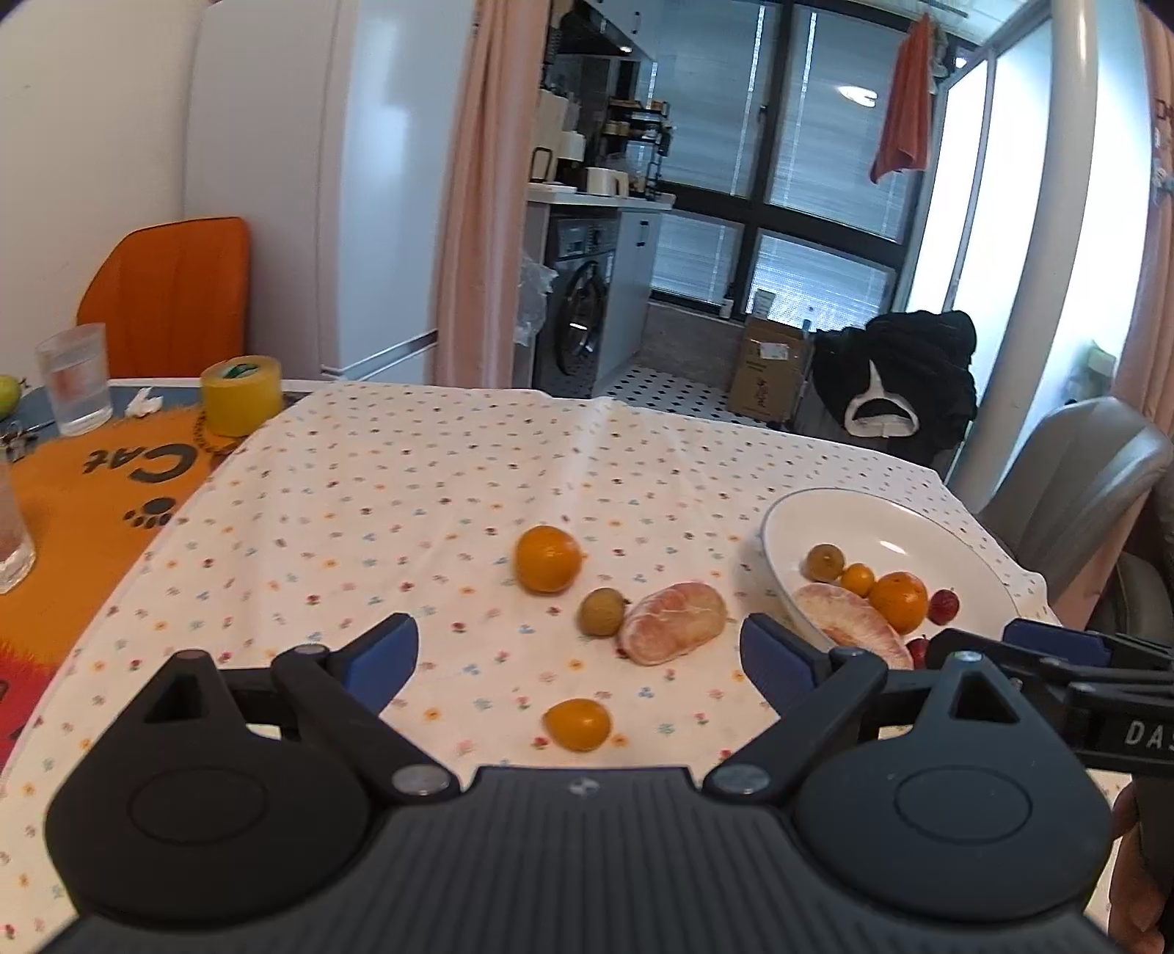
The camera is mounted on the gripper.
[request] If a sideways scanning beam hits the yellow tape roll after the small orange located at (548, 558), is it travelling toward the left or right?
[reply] left
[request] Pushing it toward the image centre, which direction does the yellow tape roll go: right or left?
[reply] right
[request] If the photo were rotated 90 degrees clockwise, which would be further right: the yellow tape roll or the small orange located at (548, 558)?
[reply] the yellow tape roll
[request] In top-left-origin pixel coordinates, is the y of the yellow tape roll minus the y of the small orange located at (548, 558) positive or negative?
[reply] negative
